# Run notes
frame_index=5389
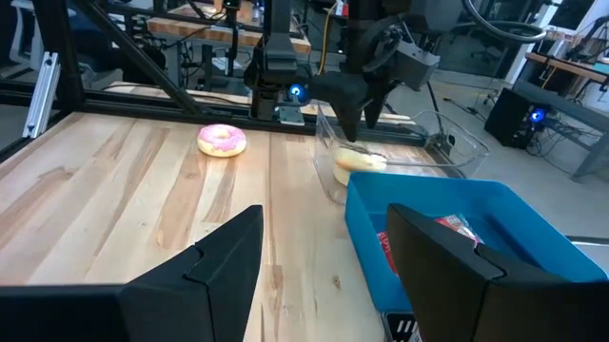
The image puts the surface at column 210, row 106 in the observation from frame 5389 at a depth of 64cm.
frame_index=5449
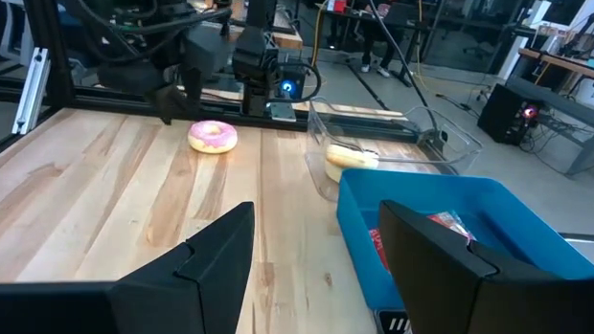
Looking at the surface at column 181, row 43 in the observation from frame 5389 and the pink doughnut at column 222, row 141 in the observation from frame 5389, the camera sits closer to the pink doughnut at column 222, row 141 in the observation from frame 5389.
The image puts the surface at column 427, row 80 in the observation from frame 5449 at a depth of 455cm.
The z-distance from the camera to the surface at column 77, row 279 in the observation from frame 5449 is 30cm.
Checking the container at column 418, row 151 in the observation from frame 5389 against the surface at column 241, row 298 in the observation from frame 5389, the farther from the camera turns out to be the container at column 418, row 151 in the observation from frame 5389.
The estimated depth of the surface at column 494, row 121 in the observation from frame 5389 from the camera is 325cm.
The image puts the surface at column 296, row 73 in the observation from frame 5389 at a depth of 58cm.
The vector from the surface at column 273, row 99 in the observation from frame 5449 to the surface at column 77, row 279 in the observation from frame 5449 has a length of 47cm.
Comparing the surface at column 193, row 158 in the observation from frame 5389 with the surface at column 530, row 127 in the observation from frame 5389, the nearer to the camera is the surface at column 193, row 158 in the observation from frame 5389.
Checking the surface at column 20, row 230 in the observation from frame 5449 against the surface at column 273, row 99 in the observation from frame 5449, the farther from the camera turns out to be the surface at column 273, row 99 in the observation from frame 5449.
